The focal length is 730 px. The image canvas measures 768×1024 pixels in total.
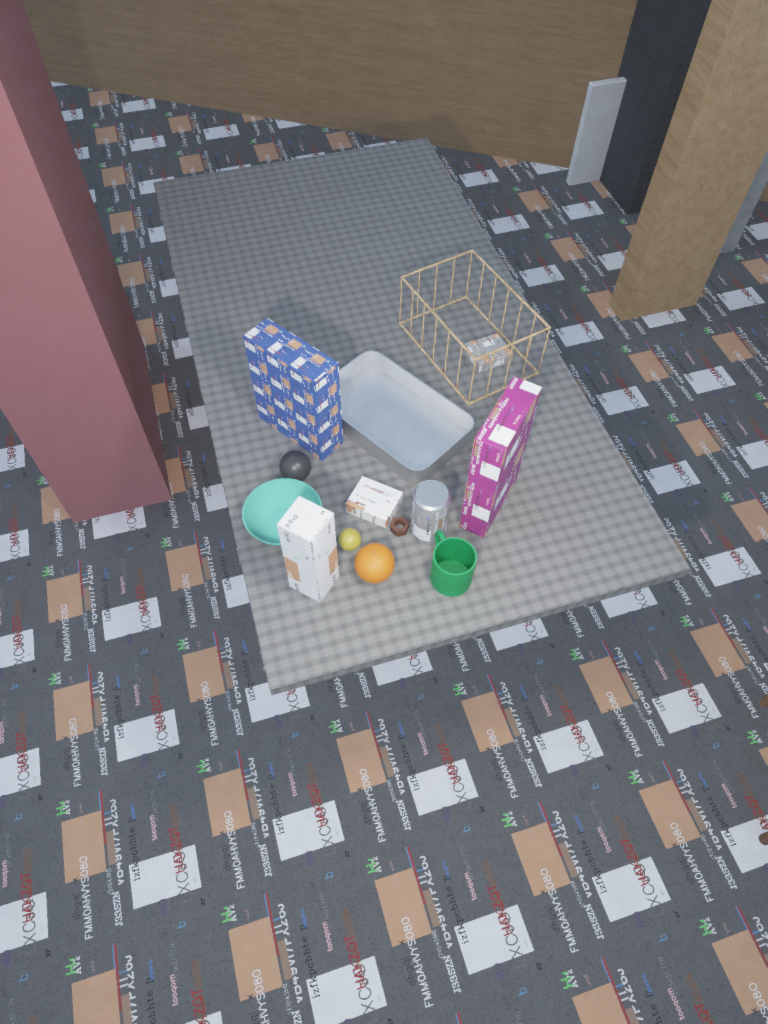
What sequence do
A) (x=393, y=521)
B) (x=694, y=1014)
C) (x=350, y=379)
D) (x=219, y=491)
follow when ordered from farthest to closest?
(x=219, y=491) > (x=694, y=1014) > (x=350, y=379) > (x=393, y=521)

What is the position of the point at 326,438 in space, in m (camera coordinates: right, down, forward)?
(-0.113, -0.144, 1.438)

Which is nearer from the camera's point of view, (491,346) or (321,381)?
(321,381)

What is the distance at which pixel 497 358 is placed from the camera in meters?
1.606

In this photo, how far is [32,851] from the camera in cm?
188.3

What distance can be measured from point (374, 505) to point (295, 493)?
6.16 inches

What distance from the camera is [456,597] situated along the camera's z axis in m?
1.314

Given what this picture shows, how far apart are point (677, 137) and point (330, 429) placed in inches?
70.39

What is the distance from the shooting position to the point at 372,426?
60.14 inches

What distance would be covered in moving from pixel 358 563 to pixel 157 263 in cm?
239.6

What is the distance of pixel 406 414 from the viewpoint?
1.546 metres

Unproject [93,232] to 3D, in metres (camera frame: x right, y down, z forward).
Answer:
(-0.859, -0.826, 2.168)

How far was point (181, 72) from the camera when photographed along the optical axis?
3746 mm

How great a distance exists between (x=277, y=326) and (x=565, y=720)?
4.534ft

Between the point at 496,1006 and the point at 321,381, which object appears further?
the point at 496,1006

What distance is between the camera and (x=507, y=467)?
4.164 ft

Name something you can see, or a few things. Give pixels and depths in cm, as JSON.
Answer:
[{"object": "ball", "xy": [349, 539], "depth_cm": 133.2}, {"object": "tray", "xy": [400, 418], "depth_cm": 154.0}]

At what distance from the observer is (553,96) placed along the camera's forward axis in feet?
10.968
